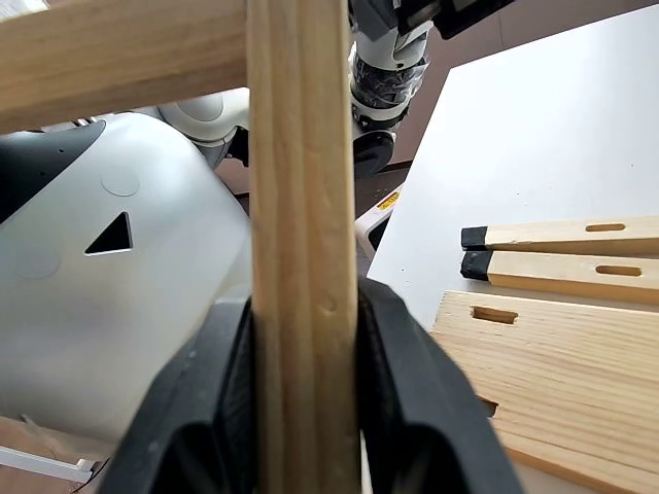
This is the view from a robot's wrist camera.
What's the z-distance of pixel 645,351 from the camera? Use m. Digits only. 0.224
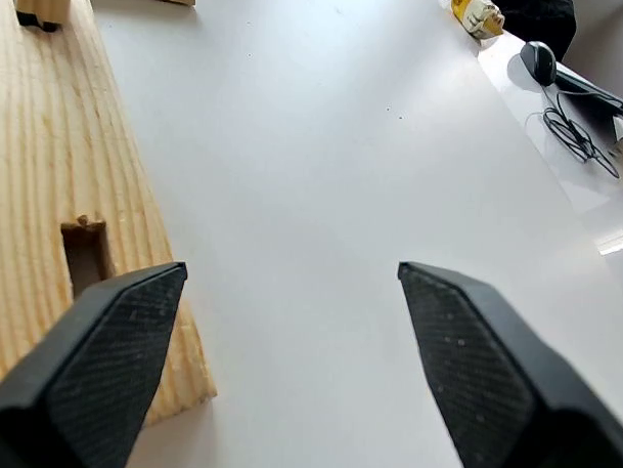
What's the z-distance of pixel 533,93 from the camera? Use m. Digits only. 0.541
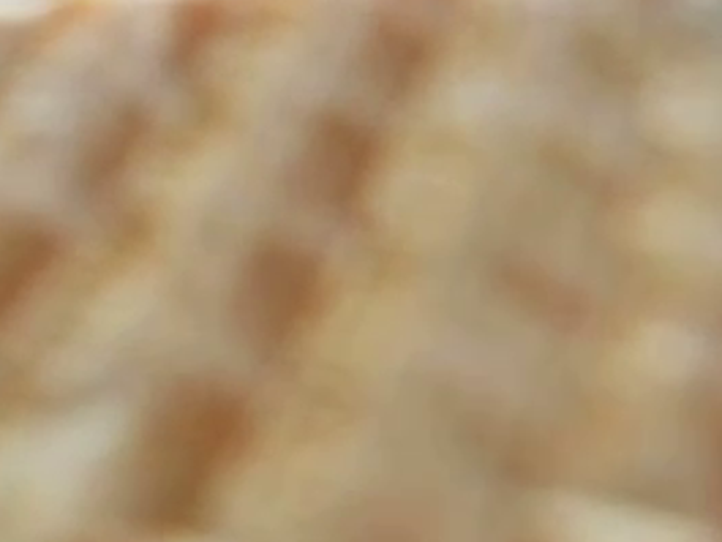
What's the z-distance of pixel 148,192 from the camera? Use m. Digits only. 0.077
